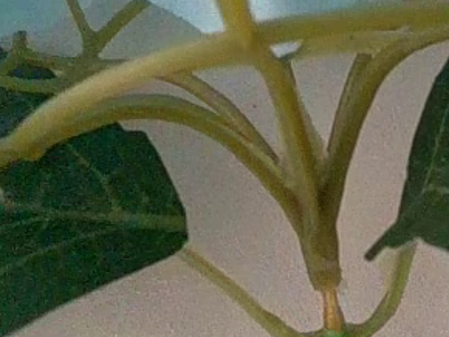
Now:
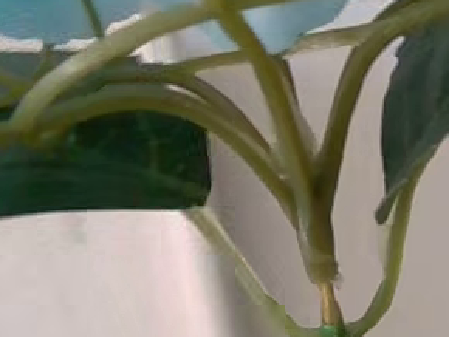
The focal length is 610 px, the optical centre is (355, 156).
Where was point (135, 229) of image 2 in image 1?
out of view
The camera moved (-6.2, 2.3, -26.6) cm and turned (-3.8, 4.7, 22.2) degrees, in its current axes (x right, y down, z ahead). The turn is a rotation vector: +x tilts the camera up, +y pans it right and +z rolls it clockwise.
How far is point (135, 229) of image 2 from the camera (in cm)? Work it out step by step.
Match in image 1: out of view, so can't triangulate
Estimated depth ≈ 33.6 cm
